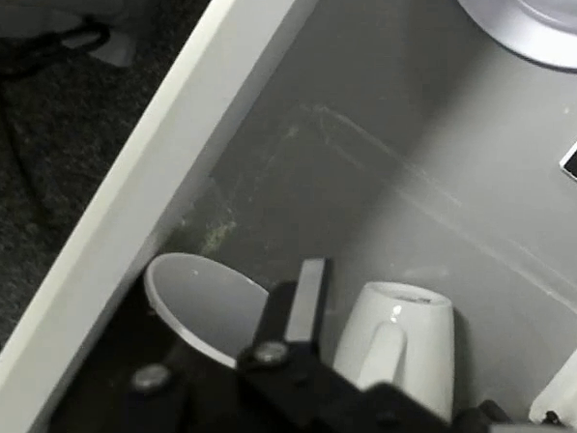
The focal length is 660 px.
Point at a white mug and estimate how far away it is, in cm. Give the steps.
Position in the image: (397, 338)
Edges: (347, 321), (453, 361)
Size in the image = √((453 - 347)² + (361 - 321)²) = 113 px
Real size ≈ 5.6 cm
Depth = focal length · real size / size in the image = 660 · 5.6 / 113 = 32.7 cm
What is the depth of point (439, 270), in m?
0.36
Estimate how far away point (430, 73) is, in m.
0.34
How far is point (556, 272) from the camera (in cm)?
36.7
